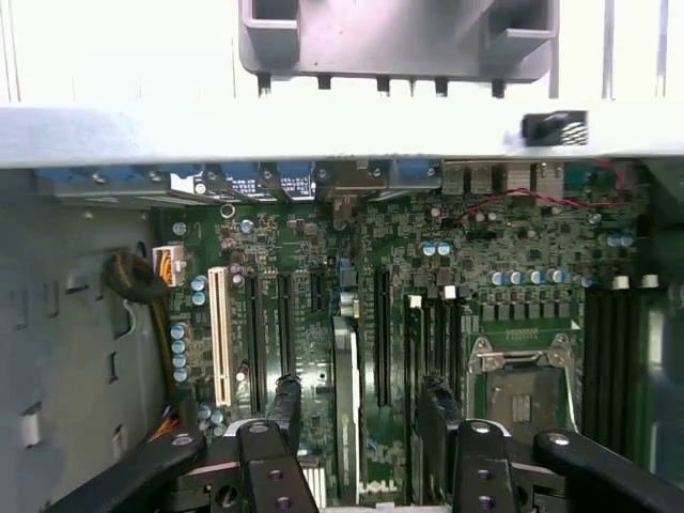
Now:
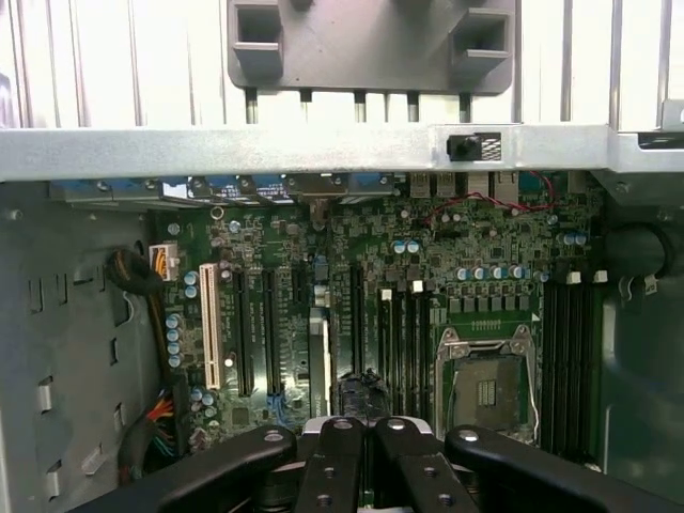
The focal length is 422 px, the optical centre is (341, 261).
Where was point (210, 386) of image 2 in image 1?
[219, 402]
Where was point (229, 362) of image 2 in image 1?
[240, 376]
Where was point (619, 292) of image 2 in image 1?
[668, 298]
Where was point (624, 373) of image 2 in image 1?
[672, 387]
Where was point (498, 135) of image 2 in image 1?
[584, 114]
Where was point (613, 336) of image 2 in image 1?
[662, 346]
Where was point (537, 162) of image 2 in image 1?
[629, 148]
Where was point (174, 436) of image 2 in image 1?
hidden
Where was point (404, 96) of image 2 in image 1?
[432, 83]
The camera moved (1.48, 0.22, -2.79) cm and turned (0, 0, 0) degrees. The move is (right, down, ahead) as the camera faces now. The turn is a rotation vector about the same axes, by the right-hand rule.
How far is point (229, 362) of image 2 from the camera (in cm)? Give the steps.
In image 1: (240, 376)
Lens distortion: small
Corrected for the turn = (240, 376) rotated by (0, 0, 0) degrees = (240, 376)
Disparity in y = 376 − 362 = 14 px
Pixels from centre = 376 − 261 = 115 px
Depth = (focal length × move down − pixels from centre × move ahead) ÷ disparity = (422 × 0.22 − 115 × (-2.79)) ÷ 14 = (92.84 − (-320.85)) ÷ 14 = 413.69 ÷ 14 = 29.5 cm
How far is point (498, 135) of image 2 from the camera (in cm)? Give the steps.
In image 1: (584, 114)
Lens distortion: small
Corrected for the turn = (584, 114) rotated by (0, 0, 0) degrees = (584, 114)
Disparity in x = 584 − 498 = 86 px
Pixels from centre = 584 − 341 = 243 px
Depth = (focal length × move right − pixels from centre × move ahead) ÷ disparity = (422 × 1.48 − 243 × (-2.79)) ÷ 86 = (624.56 − (-677.97)) ÷ 86 = 1302.53 ÷ 86 = 15.1 cm
